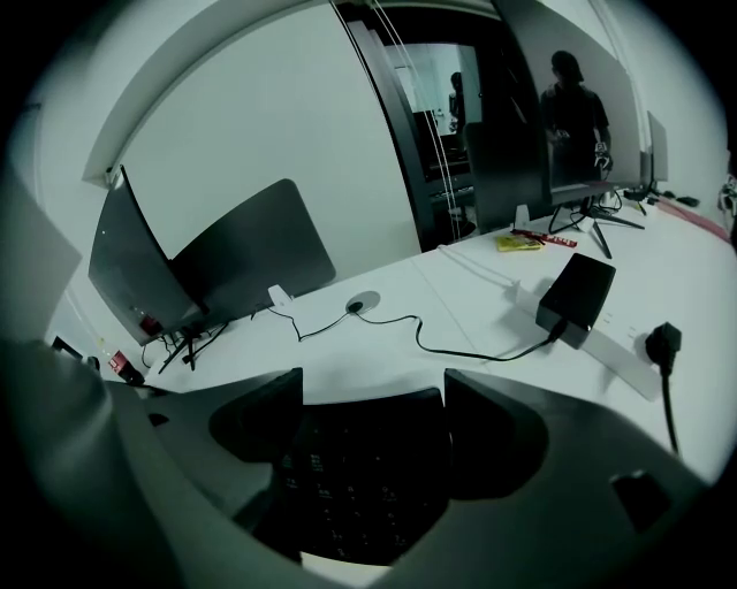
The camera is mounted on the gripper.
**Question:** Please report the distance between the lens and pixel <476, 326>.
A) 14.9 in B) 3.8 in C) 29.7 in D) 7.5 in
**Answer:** D)

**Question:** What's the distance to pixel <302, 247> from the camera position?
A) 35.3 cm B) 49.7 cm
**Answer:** A)

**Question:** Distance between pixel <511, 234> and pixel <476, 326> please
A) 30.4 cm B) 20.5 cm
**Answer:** A)

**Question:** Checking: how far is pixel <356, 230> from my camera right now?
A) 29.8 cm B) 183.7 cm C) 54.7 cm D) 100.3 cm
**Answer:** C)

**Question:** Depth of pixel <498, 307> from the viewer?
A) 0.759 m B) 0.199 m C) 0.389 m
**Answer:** B)

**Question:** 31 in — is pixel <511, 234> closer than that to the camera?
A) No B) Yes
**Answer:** B)

